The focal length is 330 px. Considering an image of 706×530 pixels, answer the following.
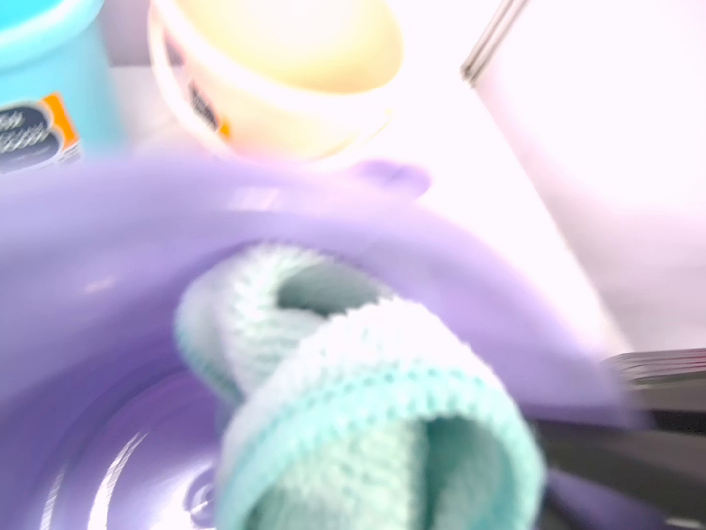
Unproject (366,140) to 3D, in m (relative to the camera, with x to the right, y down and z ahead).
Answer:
(0.013, -0.113, 0.322)

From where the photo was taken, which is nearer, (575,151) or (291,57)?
(291,57)

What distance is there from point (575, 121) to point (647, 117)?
0.356ft

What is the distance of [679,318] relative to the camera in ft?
1.674

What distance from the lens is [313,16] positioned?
360 mm

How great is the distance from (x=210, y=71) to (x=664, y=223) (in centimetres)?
65.6

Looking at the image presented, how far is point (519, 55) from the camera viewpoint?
651 mm

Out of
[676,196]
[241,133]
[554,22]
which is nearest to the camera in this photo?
[241,133]

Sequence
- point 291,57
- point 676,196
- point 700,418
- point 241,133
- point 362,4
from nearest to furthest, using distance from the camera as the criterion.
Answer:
point 700,418 < point 241,133 < point 362,4 < point 291,57 < point 676,196

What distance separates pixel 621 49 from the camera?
509 millimetres

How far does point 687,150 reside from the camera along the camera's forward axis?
1.526ft

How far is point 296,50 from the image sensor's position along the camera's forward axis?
0.383 meters

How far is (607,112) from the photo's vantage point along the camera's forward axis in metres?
0.543

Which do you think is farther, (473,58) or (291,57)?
(473,58)

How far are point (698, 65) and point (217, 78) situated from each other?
0.616 m

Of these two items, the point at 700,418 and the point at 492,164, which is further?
the point at 492,164

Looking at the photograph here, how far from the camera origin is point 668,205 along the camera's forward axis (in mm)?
497

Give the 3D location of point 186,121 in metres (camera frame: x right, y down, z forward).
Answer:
(-0.147, -0.119, 0.299)

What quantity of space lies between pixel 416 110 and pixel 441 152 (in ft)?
0.292

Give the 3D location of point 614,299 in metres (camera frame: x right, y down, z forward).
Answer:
(0.485, 0.060, 0.592)

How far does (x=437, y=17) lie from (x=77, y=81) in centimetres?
56.5

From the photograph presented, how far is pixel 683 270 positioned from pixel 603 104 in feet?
0.923

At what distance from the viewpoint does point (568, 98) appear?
589 mm
